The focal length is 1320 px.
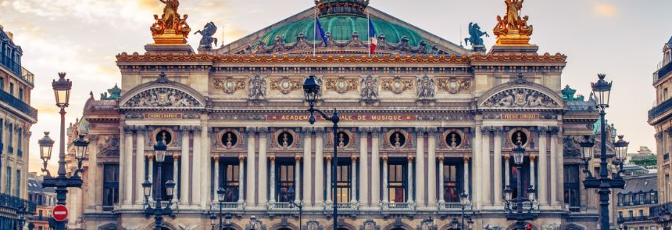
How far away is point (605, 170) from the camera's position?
162 feet

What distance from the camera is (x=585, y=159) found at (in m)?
55.6

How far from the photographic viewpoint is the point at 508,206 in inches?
2863

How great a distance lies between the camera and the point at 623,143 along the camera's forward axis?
58406 millimetres

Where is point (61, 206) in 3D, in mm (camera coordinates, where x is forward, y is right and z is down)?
(44178, -9182, 3069)

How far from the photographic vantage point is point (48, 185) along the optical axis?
5179 cm

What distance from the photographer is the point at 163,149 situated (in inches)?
2274

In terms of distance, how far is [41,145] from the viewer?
52.2 m

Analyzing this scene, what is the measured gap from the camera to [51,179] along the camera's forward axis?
50.3 metres

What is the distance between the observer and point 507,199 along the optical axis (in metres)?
72.0

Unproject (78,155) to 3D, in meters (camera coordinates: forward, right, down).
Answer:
(57.45, -11.19, 1.75)
